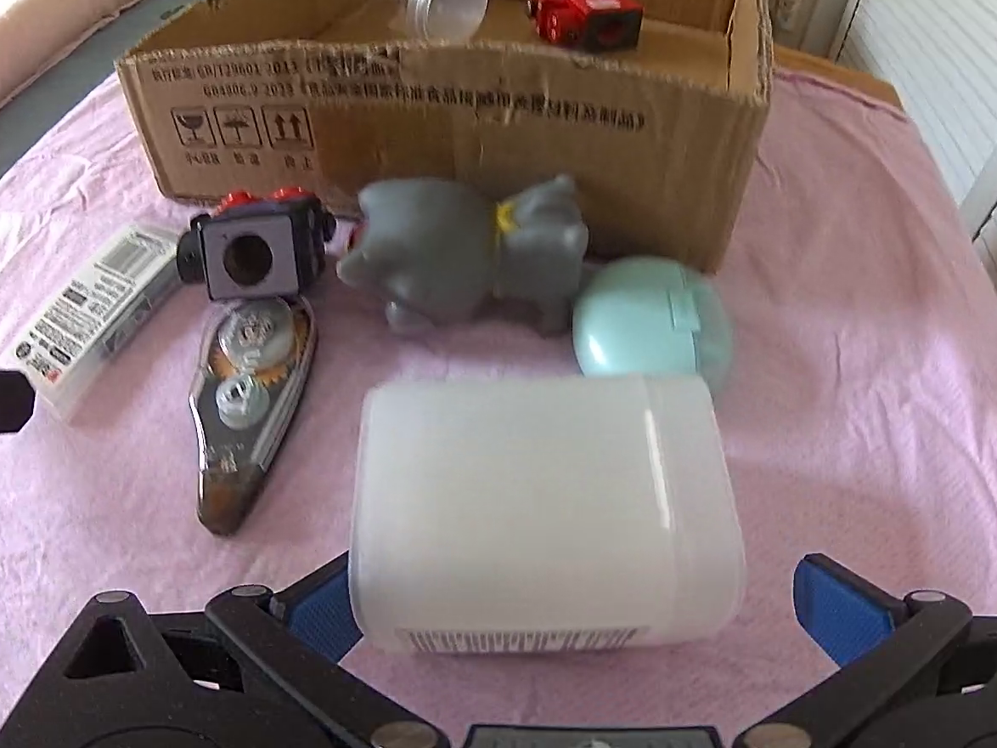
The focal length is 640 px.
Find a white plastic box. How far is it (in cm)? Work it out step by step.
Pixel: (543, 515)
Endpoints: (352, 519), (736, 509)
Span in pixels = sqrt((736 - 352)**2 + (519 - 509)**2) = 384 px
True span ~ 8.4 cm
Depth = focal length * true span / span in pixels = 640 * 8.4 / 384 = 14.0 cm
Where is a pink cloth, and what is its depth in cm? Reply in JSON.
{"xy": [869, 370], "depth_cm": 21.9}
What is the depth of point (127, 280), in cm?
19.4
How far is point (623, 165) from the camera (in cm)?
19.2
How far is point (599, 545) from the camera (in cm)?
12.7
